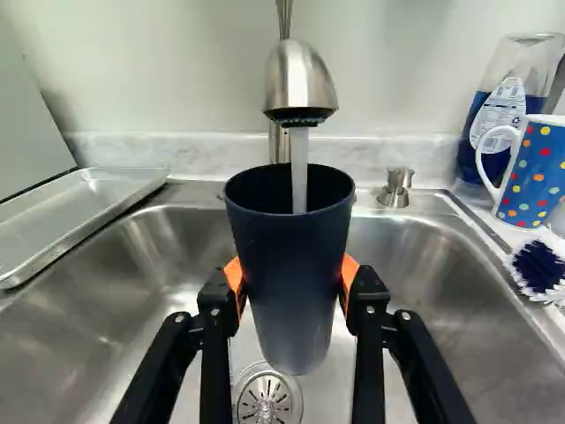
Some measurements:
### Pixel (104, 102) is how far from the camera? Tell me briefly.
Measured from the camera, pixel (104, 102) is 44.8 centimeters away.

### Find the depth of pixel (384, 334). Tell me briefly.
Pixel (384, 334) is at a depth of 11.5 centimeters.

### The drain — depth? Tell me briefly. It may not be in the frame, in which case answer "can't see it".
Along the camera's viewing axis, the drain is 32.2 centimeters out.

